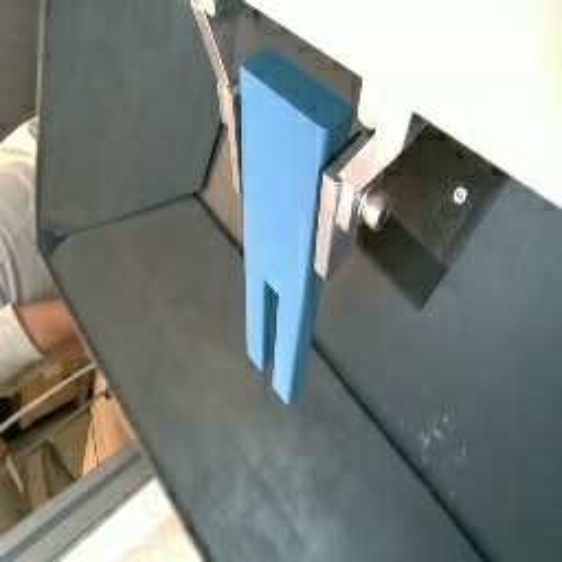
Under 20 cm from the camera, the point at <242, 453>? Answer: No
Is the point at <31, 464> nearer to the point the photo was taken from than the point at <330, 288>? Answer: No
Need depth of the point at <499, 271> from the camera. Answer in cm. A rough figure will do. Leave out the unit. Answer: 29
Distance of the point at <242, 453> relative to the point at <330, 288> in cm? A rough figure will do. Leave out the unit. Answer: 17
Between the point at <156, 521> and the point at <499, 271>, how far is it in cm? A rough figure will do. Leave out the unit. Answer: 45
Estimate depth: the point at <181, 541>. Answer in cm. A rough figure will do. Leave out the unit. Answer: 44
